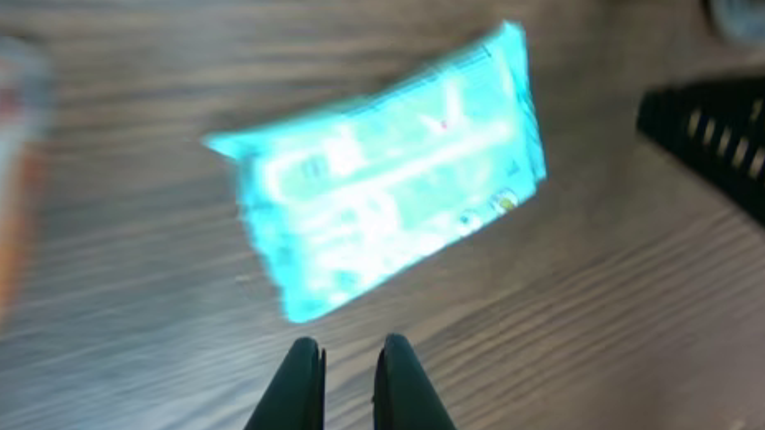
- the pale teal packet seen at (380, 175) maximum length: 5.1 inches
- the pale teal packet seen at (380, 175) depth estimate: 8.1 inches
